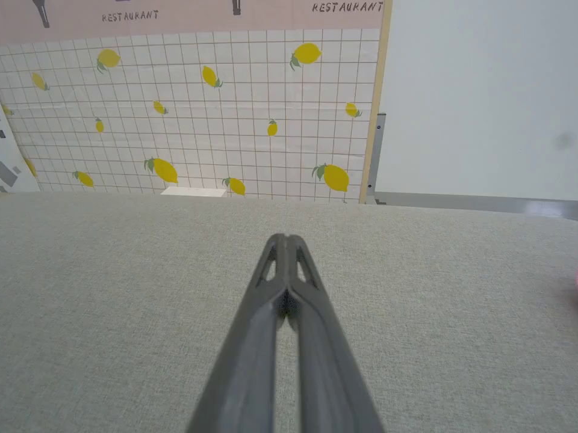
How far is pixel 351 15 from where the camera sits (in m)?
0.749

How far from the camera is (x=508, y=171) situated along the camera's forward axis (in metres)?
1.057

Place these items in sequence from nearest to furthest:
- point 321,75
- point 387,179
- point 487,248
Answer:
point 487,248, point 321,75, point 387,179

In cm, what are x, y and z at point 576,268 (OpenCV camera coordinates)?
(31.6, 5.7, 33.0)

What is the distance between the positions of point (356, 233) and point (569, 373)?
0.738 feet

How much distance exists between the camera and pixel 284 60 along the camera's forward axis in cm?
81.5

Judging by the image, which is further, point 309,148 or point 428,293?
point 309,148

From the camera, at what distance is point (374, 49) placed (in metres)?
0.780

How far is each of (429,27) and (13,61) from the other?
1314mm

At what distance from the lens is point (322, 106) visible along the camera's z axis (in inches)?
33.89

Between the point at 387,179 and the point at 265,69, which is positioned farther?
the point at 387,179

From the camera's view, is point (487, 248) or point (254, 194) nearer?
point (487, 248)

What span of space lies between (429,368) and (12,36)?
1.343 metres

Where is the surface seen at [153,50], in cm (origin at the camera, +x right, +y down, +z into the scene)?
(-39.2, -48.3, 83.6)

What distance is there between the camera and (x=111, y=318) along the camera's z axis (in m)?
0.257

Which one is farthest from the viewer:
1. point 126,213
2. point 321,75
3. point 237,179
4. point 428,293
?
point 237,179

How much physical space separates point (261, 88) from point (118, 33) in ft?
1.457

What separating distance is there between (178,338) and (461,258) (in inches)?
12.00

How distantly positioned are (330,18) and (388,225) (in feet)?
2.071

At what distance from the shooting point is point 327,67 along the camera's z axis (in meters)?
0.811

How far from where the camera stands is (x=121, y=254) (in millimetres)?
338

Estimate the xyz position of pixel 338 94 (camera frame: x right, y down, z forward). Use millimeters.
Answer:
(140, -344, 840)

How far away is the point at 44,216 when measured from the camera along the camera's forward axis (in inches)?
16.96
